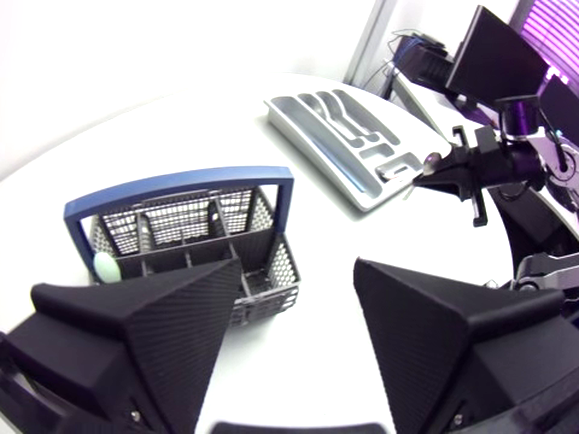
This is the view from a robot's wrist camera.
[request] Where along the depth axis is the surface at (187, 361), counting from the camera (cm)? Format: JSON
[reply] {"answer_cm": 6.4}
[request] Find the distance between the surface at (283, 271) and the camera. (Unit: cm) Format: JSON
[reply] {"answer_cm": 33.1}
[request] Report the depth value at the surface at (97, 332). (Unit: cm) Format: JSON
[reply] {"answer_cm": 4.0}
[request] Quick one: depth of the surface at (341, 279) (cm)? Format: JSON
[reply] {"answer_cm": 42.8}
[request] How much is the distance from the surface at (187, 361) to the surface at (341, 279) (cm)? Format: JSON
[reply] {"answer_cm": 38.5}
